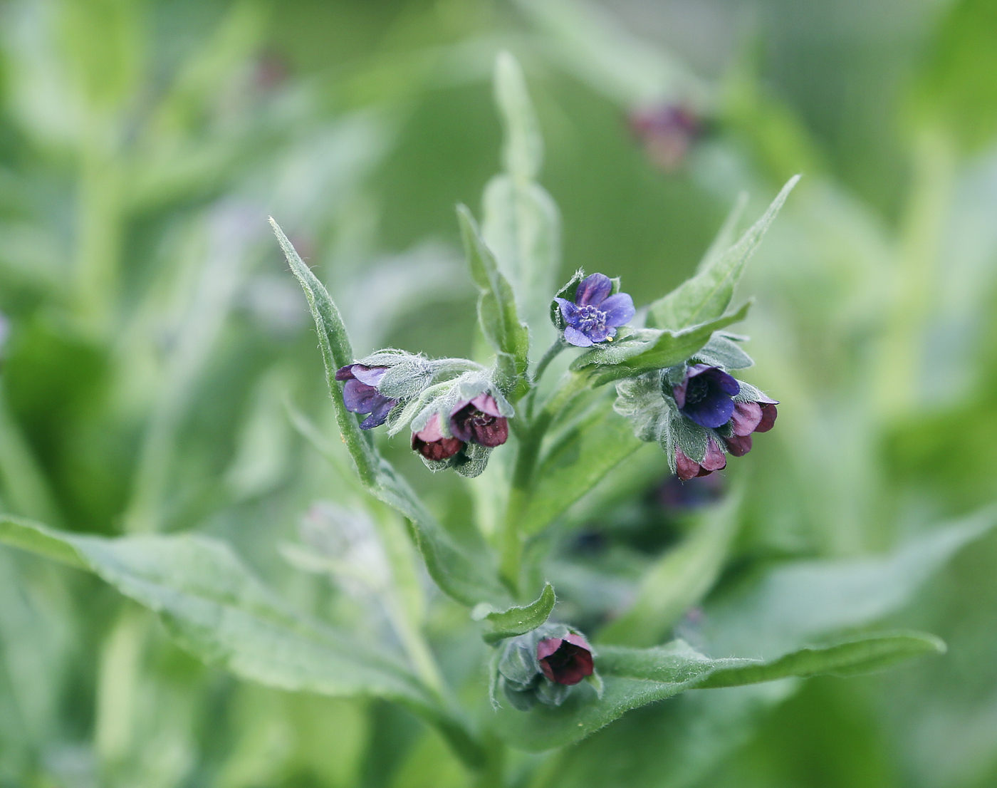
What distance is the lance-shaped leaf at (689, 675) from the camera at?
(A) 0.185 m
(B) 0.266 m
(A)
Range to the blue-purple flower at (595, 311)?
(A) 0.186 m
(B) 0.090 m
(A)
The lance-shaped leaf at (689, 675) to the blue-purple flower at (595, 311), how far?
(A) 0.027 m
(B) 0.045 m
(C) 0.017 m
(B)
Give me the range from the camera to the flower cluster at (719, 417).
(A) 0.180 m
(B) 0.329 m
(A)
